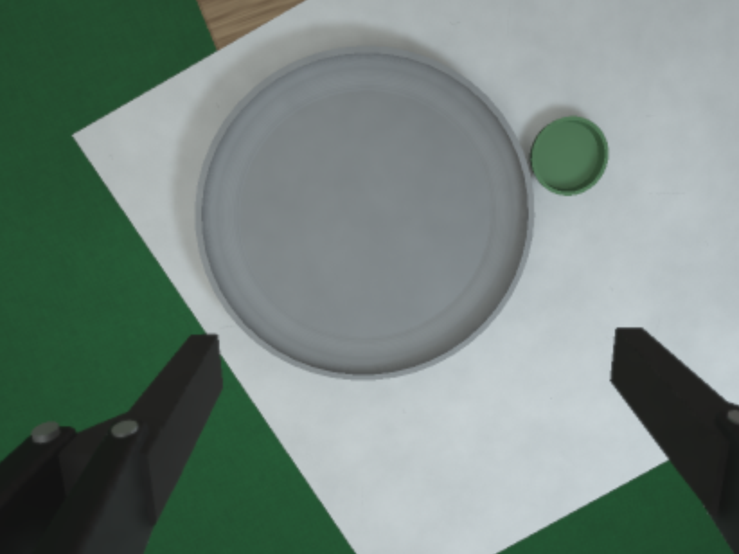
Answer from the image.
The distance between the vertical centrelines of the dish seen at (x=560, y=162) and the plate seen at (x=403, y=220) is 5.9 in.
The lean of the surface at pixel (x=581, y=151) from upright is 90 deg.
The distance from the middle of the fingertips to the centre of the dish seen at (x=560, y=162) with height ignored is 5.8 in.
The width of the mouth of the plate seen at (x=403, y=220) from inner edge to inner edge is 8.8 in.
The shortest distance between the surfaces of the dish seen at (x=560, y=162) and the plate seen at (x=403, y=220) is 0.3 in.
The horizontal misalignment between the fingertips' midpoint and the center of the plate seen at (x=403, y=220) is 0.3 in.
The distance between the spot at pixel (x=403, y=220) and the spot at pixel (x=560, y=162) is 4.7 in.
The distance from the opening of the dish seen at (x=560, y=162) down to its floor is 0.3 in.
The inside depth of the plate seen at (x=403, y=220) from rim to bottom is 0.5 in.
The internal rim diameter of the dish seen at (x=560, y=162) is 2.0 in.
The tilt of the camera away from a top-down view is 17 deg.
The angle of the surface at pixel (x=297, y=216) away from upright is 90 deg.
